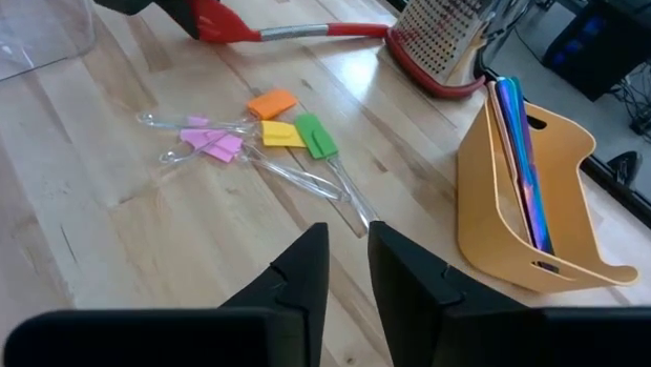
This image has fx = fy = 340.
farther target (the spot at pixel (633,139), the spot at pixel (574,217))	the spot at pixel (633,139)
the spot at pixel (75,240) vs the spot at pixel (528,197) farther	the spot at pixel (528,197)
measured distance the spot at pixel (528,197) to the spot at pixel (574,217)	58 mm
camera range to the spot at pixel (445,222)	372 mm
